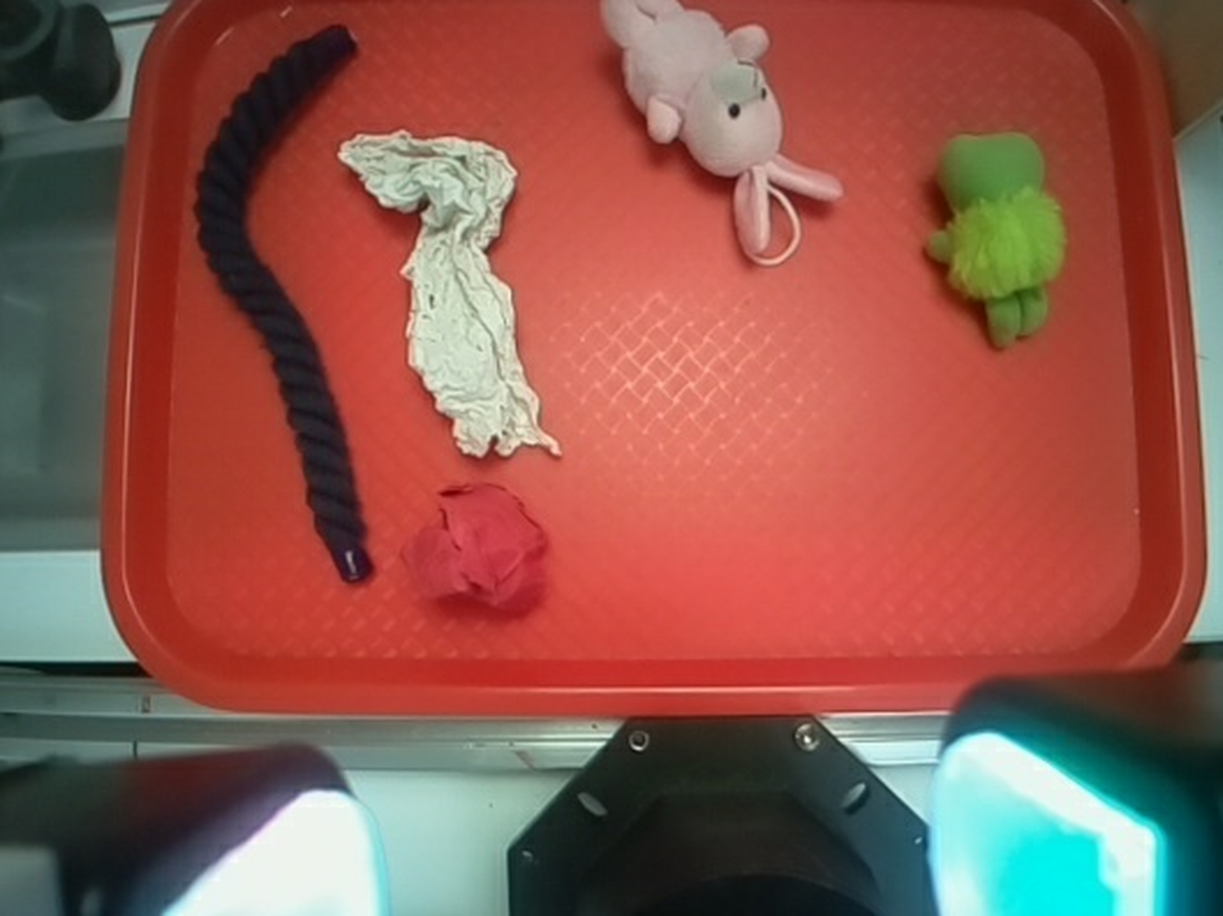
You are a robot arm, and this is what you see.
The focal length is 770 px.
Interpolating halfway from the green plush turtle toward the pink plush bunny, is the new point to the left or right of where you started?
Left.
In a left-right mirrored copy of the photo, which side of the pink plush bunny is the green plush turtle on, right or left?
Left.
